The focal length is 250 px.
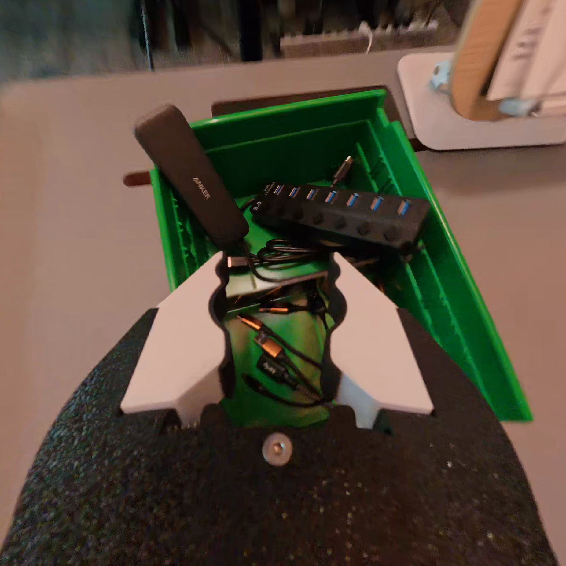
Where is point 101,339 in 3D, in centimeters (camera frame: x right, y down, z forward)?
(-18.8, 5.8, 25.4)

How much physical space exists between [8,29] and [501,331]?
2.356 metres

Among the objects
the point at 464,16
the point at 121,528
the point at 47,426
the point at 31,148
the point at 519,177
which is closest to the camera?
the point at 121,528

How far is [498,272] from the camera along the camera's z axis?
0.299 meters

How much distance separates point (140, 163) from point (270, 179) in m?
0.168

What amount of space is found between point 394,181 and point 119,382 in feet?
0.821

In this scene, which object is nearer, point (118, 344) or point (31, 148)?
point (118, 344)

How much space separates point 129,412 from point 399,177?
0.250 meters

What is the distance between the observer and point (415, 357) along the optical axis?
7.5cm

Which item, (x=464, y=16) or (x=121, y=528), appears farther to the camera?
(x=464, y=16)

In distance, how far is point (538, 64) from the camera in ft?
0.653

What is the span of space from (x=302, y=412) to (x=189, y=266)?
0.588ft

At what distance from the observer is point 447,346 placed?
0.701 ft

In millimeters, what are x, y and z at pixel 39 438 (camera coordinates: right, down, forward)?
(-230, 146, 231)

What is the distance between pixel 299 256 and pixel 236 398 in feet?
0.525

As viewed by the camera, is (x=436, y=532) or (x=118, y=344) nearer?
(x=436, y=532)

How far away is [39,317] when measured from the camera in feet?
0.833

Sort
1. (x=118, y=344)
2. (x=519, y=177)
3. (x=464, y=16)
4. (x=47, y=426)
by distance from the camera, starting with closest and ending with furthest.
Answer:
(x=118, y=344)
(x=47, y=426)
(x=519, y=177)
(x=464, y=16)

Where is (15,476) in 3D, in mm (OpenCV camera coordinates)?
(-244, 176, 223)

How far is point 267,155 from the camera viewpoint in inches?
9.77

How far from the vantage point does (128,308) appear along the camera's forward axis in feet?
0.861

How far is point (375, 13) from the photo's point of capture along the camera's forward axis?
4.314ft

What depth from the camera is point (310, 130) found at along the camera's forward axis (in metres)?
0.235
